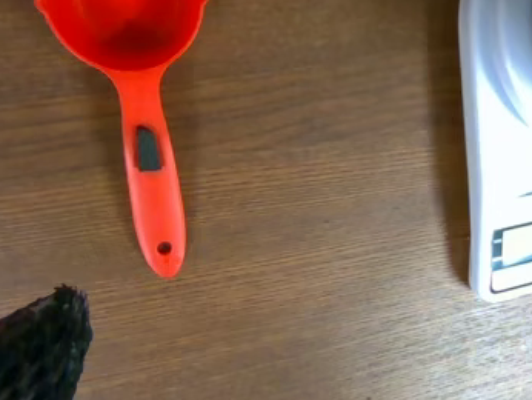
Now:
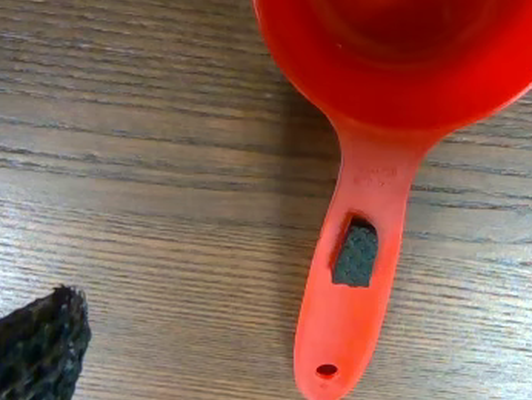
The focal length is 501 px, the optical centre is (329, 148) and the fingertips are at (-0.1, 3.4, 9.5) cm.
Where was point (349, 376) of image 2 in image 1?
[179, 247]
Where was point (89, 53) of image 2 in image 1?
out of view
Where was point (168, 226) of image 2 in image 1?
[38, 181]
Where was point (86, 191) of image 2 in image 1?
out of view
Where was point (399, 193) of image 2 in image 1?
[154, 104]
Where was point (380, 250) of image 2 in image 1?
[158, 141]
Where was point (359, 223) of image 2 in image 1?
[140, 128]
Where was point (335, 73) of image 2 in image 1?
[104, 53]
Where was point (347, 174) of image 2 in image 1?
[125, 103]
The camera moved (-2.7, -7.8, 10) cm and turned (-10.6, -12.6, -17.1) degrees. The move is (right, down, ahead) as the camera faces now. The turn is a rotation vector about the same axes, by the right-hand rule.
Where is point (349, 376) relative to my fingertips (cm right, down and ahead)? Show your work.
Match in image 1: (179, 247)
Lens distortion: small
With the camera's turn undone = (179, 247) rotated by (10.6, 12.6, 17.1) degrees = (286, 122)
Parallax in y = 122 - 376 = -254 px
Pixels from centre = 122 - 148 = -26 px
Depth = (focal length * move down - pixels from centre * move ahead) / parallax = (501 * (-7.8) - (-26) * 10) / (-254) = (-3907.8 - (-260)) / (-254) = -3647.8 / (-254) = 14.4 cm
Right of the camera = (x - centre x) * depth / focal length = (349 - 329) * 14.4 / 501 = 0.6 cm
Down from the camera = (y - centre y) * depth / focal length = (376 - 148) * 14.4 / 501 = 6.6 cm
Offset = (right, down, depth) - fingertips = (0.6, 6.6, 14.4) - (-0.1, 3.4, 9.5) = (0.7, 3.2, 4.9) cm
Is that point where the fingertips would close? no
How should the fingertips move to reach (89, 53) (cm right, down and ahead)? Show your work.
Match in image 1: out of view, so can't triangulate
Depth ~ 11.7 cm
Right of the camera = (x - centre x) * depth / focal length = (89 - 329) * 11.7 / 501 = -5.6 cm
Down from the camera = (y - centre y) * depth / focal length = (53 - 148) * 11.7 / 501 = -2.2 cm
Offset = (right, down, depth) - fingertips = (-5.6, -2.2, 11.7) - (-0.1, 3.4, 9.5) = (-5.5, -5.6, 2.2) cm
Is that point where the fingertips would close? no
